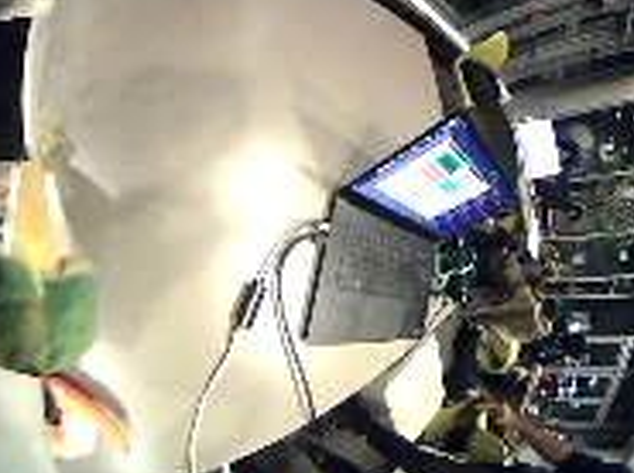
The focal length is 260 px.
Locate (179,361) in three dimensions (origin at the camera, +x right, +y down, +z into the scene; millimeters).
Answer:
(-170, 160, 284)

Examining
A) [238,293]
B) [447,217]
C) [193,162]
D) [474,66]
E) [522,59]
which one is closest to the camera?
[193,162]

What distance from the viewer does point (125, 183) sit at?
0.806ft

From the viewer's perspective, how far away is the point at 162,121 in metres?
0.267

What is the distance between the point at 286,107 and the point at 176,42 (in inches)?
7.65

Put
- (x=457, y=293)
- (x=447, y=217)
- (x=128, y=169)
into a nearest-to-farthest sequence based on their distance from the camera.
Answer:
1. (x=128, y=169)
2. (x=447, y=217)
3. (x=457, y=293)

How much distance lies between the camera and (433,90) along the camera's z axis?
70.7 cm

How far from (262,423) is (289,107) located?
50.2 cm

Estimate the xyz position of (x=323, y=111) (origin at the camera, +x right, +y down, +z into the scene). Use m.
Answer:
(0.012, -0.222, 0.424)

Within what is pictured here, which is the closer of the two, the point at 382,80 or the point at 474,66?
the point at 382,80

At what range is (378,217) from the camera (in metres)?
0.482

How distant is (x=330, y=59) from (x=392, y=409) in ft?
4.670

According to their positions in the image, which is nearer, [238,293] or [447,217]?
[238,293]

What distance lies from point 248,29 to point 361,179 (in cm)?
31.2

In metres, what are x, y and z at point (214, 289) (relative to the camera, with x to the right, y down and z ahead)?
(-0.131, 0.070, 0.315)

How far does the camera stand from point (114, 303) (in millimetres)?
240

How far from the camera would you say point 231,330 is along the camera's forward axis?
0.328 metres

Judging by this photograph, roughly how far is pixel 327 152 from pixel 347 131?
0.074 metres

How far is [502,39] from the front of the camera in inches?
47.89

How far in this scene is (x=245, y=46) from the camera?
325 mm

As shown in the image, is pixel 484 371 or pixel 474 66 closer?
pixel 474 66

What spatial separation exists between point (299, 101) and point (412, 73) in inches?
18.06

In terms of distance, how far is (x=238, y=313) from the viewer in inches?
13.03
